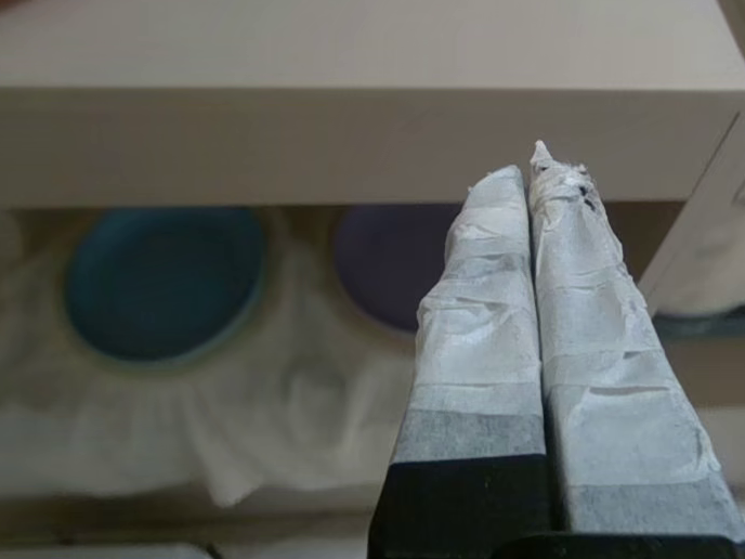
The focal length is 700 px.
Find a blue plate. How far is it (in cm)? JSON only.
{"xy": [166, 271], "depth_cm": 69.1}
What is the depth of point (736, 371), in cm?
79.8
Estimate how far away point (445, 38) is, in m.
0.32
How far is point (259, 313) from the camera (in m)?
0.66
